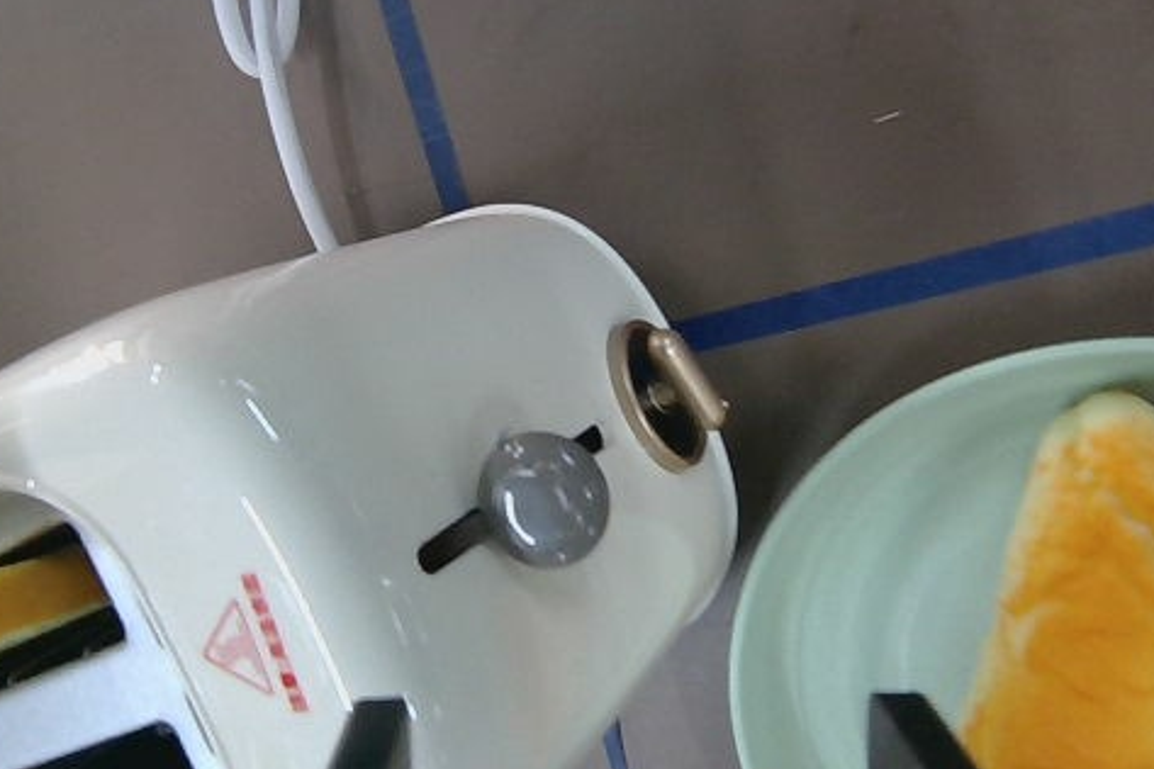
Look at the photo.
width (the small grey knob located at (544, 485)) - 22 mm
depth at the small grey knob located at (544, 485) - 192 mm
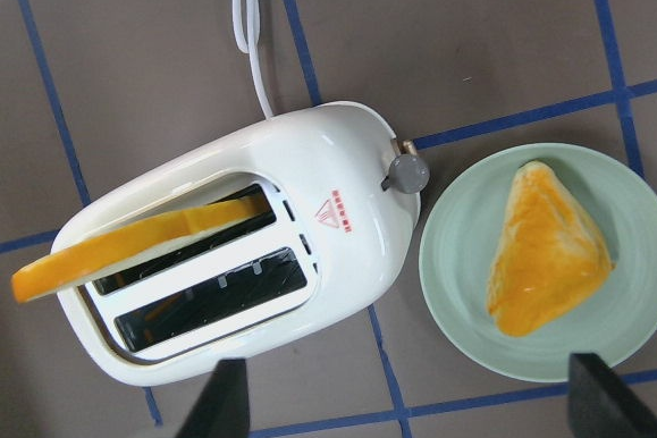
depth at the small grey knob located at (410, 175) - 312 mm
